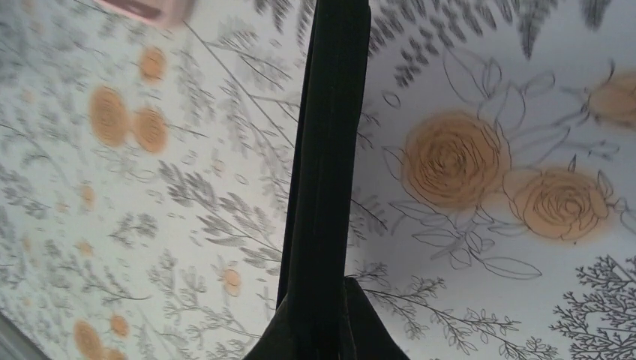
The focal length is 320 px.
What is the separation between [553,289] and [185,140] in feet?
0.634

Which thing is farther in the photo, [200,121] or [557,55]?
[200,121]

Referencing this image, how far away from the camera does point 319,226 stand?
0.222 ft

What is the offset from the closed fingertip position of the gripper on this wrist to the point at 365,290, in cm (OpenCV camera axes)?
(2.1, 1.9, 6.2)

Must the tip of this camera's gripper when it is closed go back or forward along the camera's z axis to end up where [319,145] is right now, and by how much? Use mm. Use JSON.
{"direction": "back", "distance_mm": 24}

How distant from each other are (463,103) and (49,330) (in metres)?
0.401

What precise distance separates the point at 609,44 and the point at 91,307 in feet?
1.178

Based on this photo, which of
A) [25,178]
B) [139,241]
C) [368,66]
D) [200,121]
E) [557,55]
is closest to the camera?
[557,55]

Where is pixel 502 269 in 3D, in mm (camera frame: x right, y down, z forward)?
(75, 35, 130)

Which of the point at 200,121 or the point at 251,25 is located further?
the point at 200,121

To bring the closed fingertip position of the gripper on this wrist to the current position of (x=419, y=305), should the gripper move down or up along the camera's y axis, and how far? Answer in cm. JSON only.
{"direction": "down", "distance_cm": 2.3}

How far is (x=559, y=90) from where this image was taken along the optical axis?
112mm

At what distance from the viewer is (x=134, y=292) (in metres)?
0.237

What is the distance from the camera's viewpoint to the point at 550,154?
11.7 cm

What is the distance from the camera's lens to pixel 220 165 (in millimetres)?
181

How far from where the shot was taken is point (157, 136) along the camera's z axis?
7.77 inches

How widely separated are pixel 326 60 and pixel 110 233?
23.3 cm

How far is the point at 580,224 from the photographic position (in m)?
0.117

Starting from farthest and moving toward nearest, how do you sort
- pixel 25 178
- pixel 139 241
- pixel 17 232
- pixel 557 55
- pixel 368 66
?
pixel 17 232 → pixel 25 178 → pixel 139 241 → pixel 368 66 → pixel 557 55

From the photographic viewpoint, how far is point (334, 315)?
6.6 centimetres

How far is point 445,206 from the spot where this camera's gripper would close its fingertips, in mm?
69

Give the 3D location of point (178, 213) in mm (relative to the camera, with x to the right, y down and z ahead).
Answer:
(-88, 19, 202)

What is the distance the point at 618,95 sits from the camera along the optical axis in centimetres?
10.6

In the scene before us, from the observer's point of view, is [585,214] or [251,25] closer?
[585,214]

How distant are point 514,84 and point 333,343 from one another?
4.35 inches

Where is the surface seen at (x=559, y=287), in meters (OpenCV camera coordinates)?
(0.093, 0.040, 0.123)

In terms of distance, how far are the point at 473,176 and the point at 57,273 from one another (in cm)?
33.8
